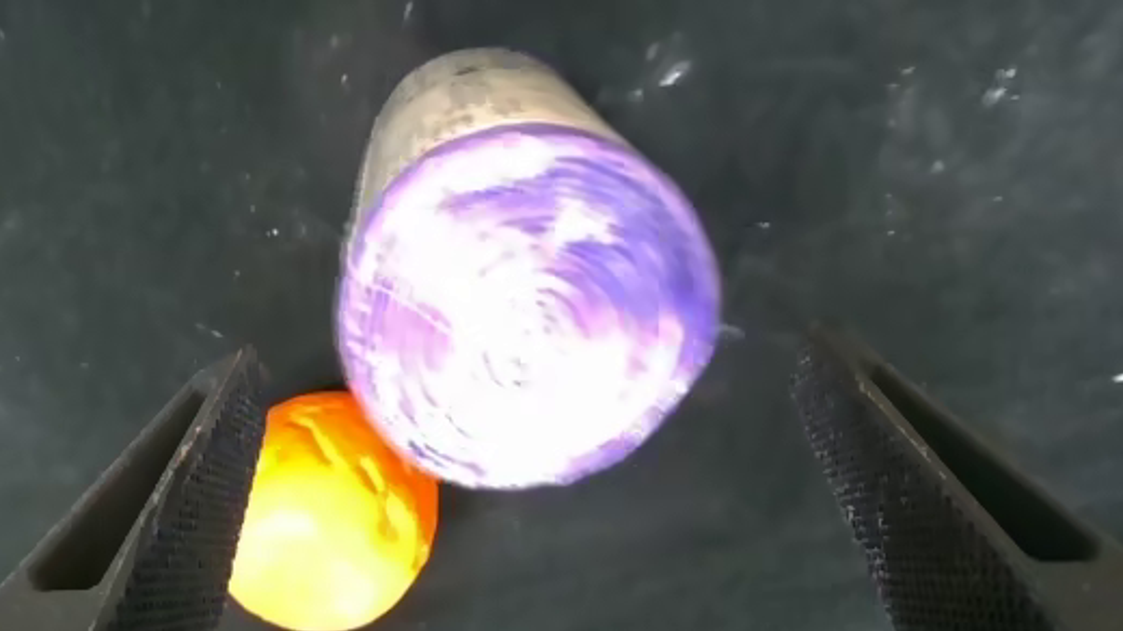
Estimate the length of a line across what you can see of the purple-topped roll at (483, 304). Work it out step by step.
Real size ≈ 5.8 cm
Opposite edges: (376, 423), (627, 147)
Size in the image = √((627 − 376)² + (423 − 147)²) = 373 px
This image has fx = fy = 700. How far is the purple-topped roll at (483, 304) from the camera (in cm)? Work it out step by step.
Distance from the camera = focal length × real size / size in the image = 700 × 5.8 / 373 = 10.9 cm
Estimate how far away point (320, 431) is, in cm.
20.1
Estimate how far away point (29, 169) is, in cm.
19.4
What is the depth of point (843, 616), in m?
0.330
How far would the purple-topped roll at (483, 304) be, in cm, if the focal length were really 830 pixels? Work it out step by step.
Distance from the camera = focal length × real size / size in the image = 830 × 5.8 / 373 = 12.9 cm
